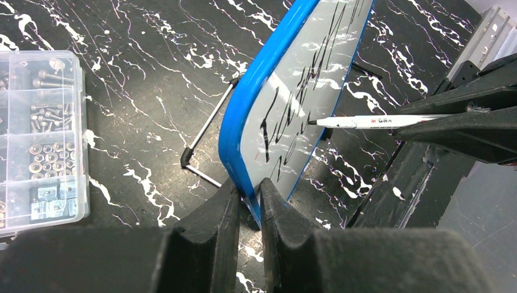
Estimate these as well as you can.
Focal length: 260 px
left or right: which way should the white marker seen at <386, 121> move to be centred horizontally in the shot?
left
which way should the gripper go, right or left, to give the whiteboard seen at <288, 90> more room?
left
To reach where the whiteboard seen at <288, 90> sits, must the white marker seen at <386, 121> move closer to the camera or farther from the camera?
closer
